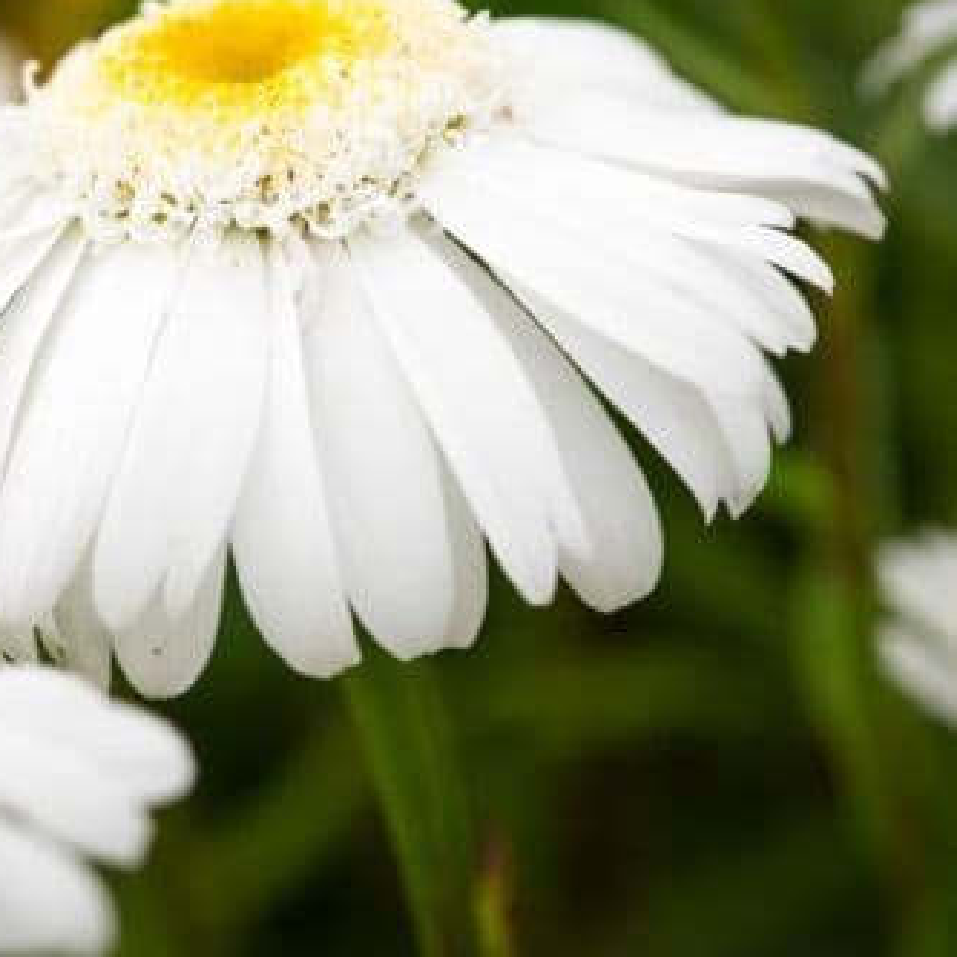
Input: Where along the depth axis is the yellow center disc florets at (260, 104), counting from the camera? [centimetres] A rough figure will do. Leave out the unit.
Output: 26
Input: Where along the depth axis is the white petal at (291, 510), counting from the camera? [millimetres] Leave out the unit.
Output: 240
